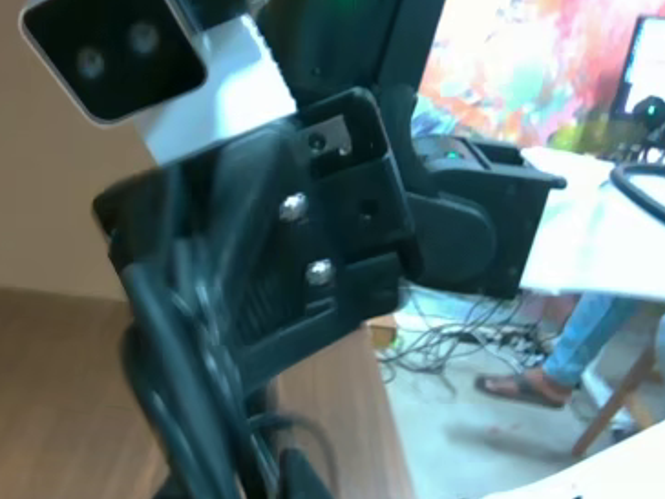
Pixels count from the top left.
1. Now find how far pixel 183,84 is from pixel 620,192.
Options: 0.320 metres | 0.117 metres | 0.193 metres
0.193 metres
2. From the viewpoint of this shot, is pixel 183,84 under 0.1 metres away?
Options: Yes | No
No
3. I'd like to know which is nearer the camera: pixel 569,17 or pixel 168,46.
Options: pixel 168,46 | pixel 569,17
pixel 168,46
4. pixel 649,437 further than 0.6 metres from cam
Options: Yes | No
No
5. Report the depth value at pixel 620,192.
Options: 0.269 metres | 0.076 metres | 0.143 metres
0.269 metres
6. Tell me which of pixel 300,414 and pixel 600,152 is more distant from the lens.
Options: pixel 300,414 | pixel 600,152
pixel 600,152
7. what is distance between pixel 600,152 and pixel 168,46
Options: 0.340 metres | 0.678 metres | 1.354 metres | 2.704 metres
2.704 metres
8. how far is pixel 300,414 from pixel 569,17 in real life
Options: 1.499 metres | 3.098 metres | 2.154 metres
2.154 metres
